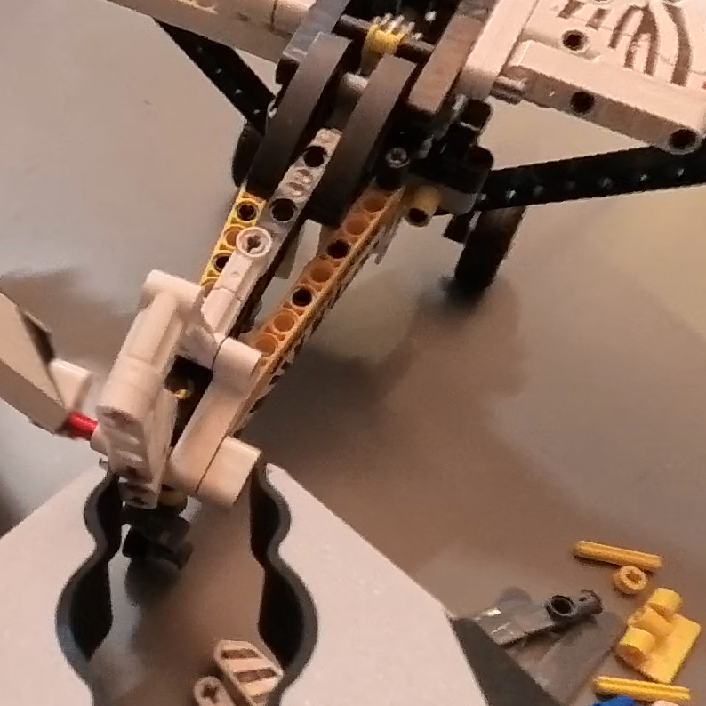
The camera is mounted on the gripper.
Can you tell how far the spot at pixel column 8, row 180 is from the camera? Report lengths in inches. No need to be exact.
11 inches

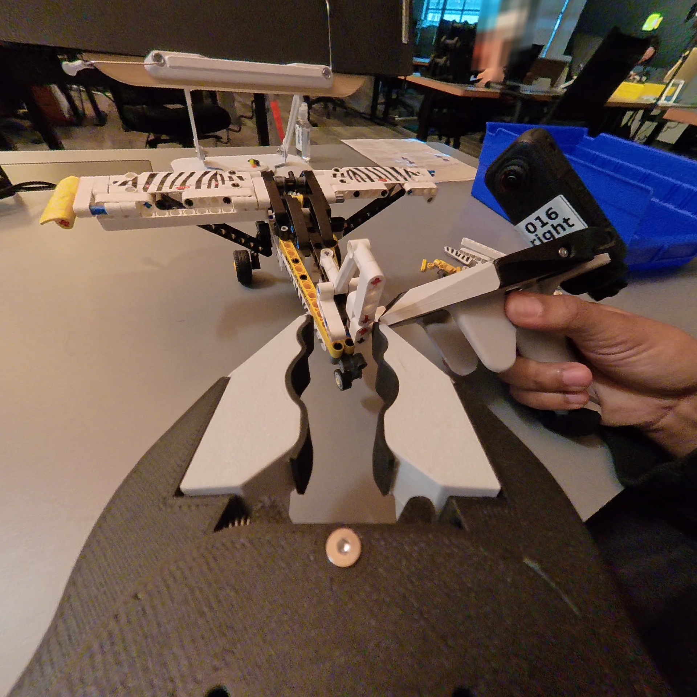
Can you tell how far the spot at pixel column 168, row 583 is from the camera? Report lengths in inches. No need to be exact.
2 inches

